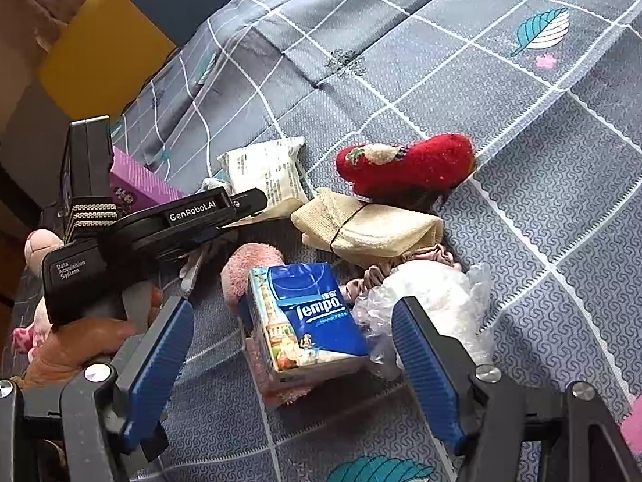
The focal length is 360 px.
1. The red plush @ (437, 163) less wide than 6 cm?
Yep.
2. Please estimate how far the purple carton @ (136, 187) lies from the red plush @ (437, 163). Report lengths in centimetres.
29.7
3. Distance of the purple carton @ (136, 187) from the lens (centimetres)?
35.8
